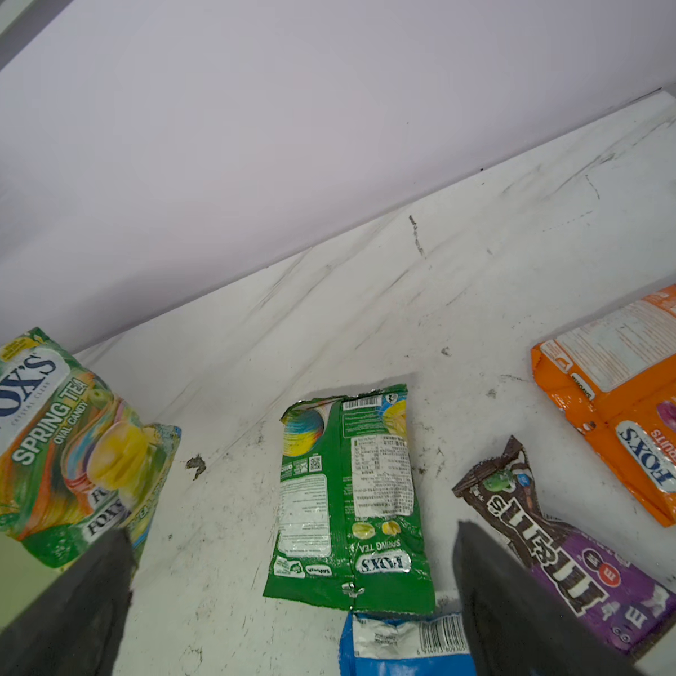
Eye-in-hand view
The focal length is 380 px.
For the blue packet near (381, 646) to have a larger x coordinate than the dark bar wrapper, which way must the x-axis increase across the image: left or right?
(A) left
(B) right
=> (A) left
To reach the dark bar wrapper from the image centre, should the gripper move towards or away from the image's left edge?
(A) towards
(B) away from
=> (B) away from
